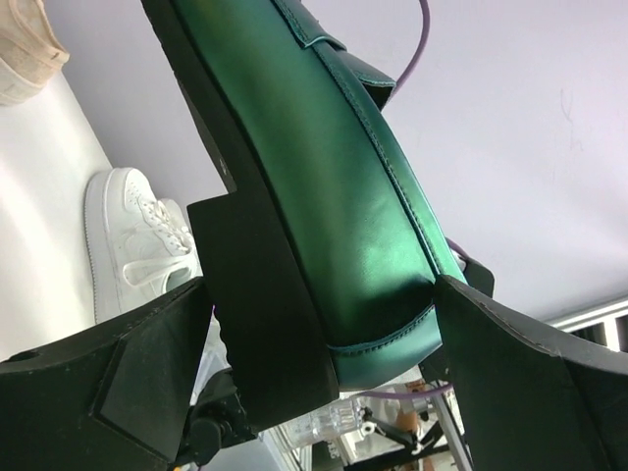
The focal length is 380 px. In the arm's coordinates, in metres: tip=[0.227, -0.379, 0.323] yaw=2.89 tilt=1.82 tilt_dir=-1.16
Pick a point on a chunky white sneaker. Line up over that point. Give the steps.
Chunky white sneaker: at (142, 255)
Spot straight below the gripper: left of the image
Error right in the image: about -0.031 m, after correcting for the viewing angle (in raw pixels, the point is right of the landing spot)
Error up in the image: about 0.315 m
Image right, in the arm's axes = (cos(yaw), sin(yaw)) = (cos(2.89), sin(2.89)) = (-0.969, 0.249)
Image up, in the arm's axes = (-sin(yaw), cos(yaw)) = (-0.249, -0.969)
Move = error right * image right + error up * image up = -0.031 * (-0.969, 0.249) + 0.315 * (-0.249, -0.969) = (-0.048, -0.313) m
Target = tip + move = (0.227, -0.379) + (-0.048, -0.313) = (0.179, -0.692) m
Distance to move = sqrt((-0.048)^2 + (-0.313)^2) = 0.317 m
Lined up before moving (within 0.02 m)? 0.317 >= 0.02, so no
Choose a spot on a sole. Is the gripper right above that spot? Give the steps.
Sole: at (278, 352)
Spot straight below the gripper: left of the image
Error right in the image: about 0.010 m
Error up in the image: about -0.023 m
Image right, in the arm's axes = (cos(yaw), sin(yaw)) = (cos(2.89), sin(2.89)) = (-0.969, 0.249)
Image up, in the arm's axes = (-sin(yaw), cos(yaw)) = (-0.249, -0.969)
Move = error right * image right + error up * image up = 0.010 * (-0.969, 0.249) + (-0.023) * (-0.249, -0.969) = (-0.004, 0.025) m
Target = tip + move = (0.227, -0.379) + (-0.004, 0.025) = (0.223, -0.354) m
Distance to move = sqrt((-0.004)^2 + 0.025^2) = 0.025 m
Lined up (within 0.02 m)? 0.025 >= 0.02, so no
